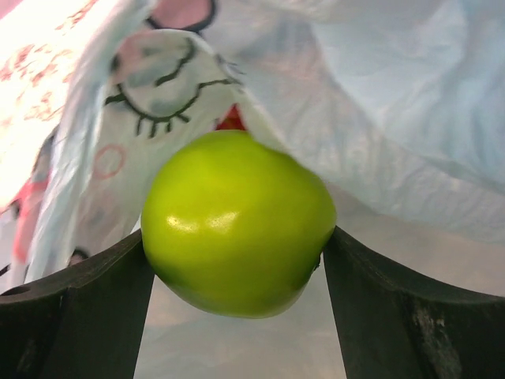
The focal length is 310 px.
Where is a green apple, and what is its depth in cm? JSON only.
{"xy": [237, 229], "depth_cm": 10.5}
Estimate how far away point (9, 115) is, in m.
0.421
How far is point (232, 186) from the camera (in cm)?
10.9
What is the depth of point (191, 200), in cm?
10.8
